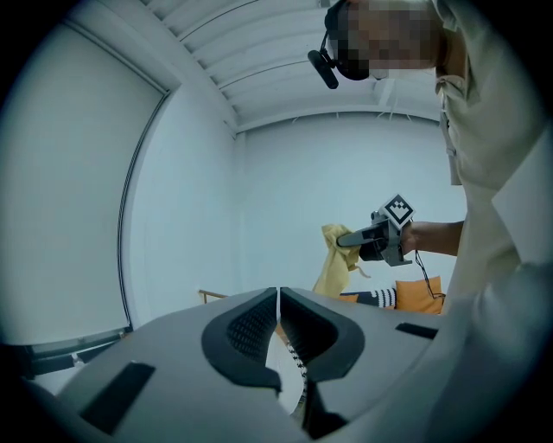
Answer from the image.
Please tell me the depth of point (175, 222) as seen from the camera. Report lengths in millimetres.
Looks like 867 mm.

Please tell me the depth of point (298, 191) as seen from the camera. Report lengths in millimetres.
Looks like 1466 mm.

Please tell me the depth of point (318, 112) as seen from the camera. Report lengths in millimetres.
Looks like 1359 mm.

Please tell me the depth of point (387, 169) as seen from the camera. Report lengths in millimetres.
Looks like 1192 mm.

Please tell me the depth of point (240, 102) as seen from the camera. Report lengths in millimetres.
Looks like 1401 mm.

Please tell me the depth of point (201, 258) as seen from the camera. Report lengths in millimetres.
Looks like 1084 mm.

